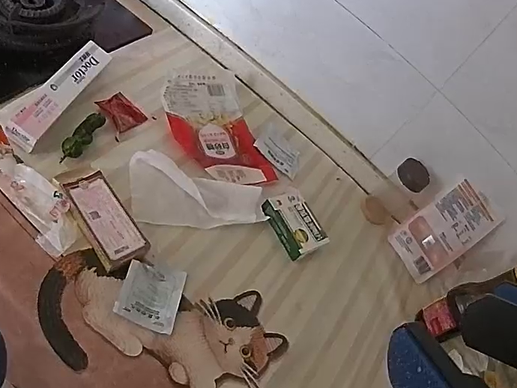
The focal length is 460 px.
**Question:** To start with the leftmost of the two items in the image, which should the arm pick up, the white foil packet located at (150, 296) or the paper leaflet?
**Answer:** the white foil packet

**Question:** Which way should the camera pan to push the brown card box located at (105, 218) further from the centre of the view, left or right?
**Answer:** right

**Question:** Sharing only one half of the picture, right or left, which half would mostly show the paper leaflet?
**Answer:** right

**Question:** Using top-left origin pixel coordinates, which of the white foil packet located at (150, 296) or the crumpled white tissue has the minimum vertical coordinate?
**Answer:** the crumpled white tissue

